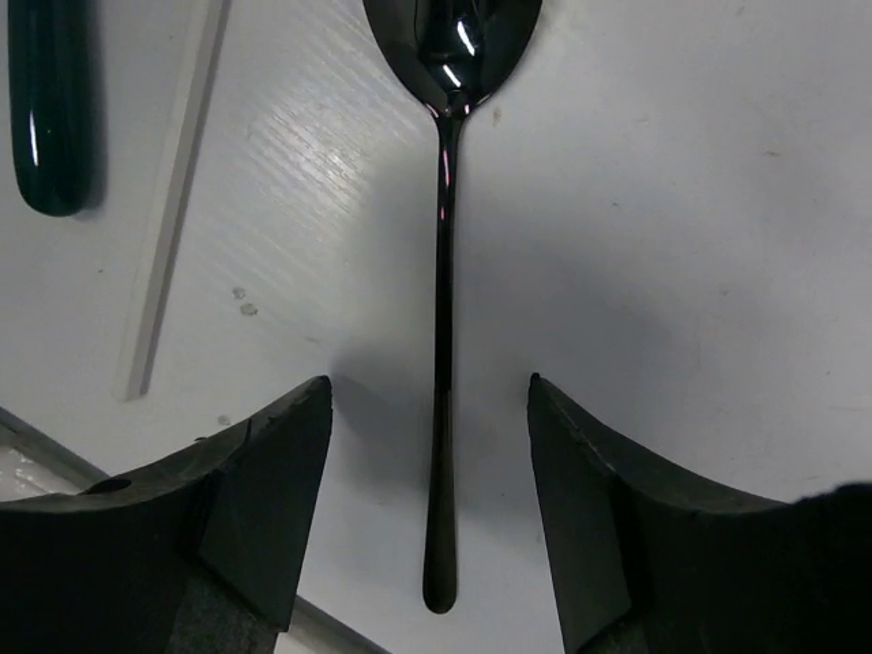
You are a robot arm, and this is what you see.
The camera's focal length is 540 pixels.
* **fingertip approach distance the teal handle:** 1.6 inches
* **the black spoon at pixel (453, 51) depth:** 4.5 inches
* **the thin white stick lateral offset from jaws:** left by 2.1 inches
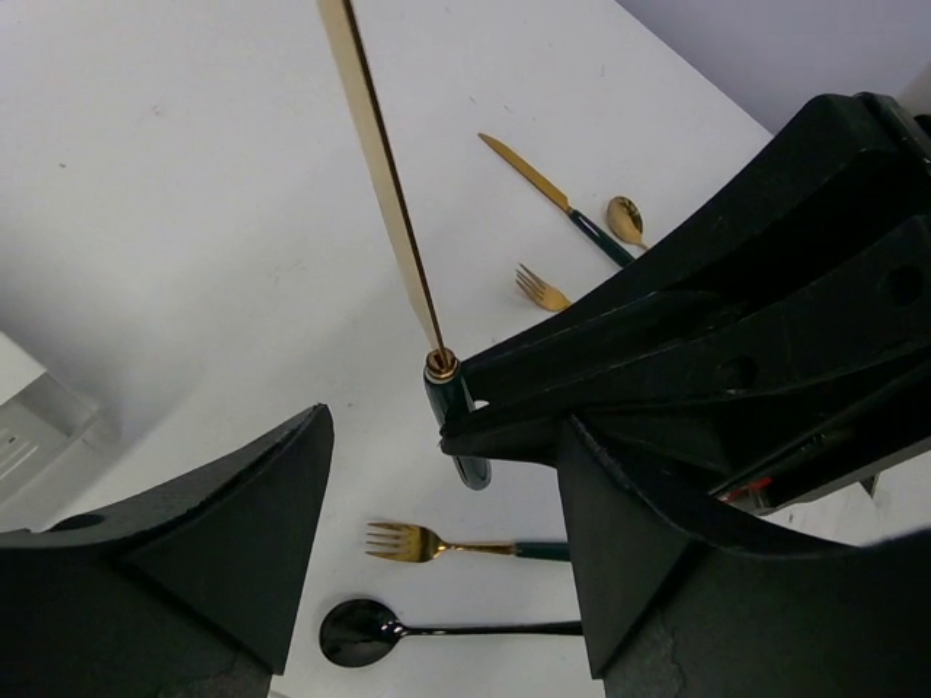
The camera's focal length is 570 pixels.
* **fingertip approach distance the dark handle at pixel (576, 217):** 14.1 inches
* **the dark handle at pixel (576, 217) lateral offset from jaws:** right by 4.2 inches
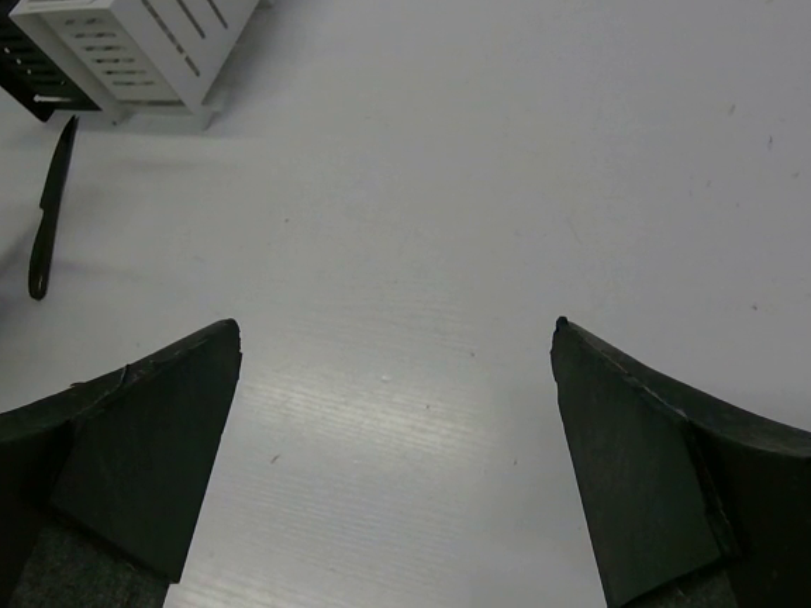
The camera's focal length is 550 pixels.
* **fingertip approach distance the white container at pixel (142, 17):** 13.3 inches
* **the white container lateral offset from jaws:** left by 8.2 inches
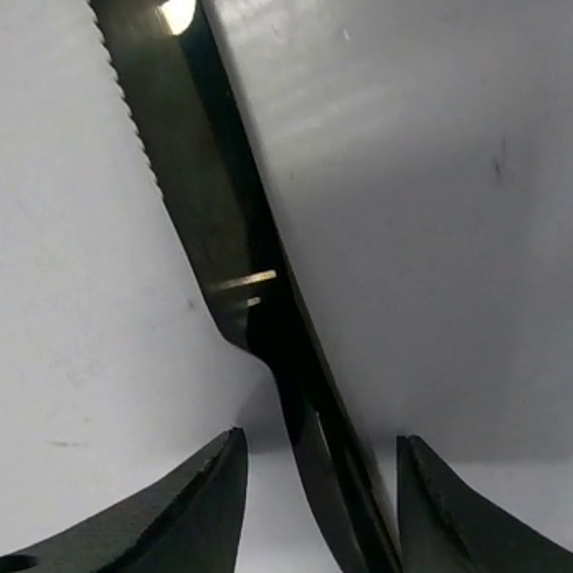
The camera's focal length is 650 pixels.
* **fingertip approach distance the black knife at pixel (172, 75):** 1.2 inches
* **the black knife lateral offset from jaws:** left by 1.0 inches
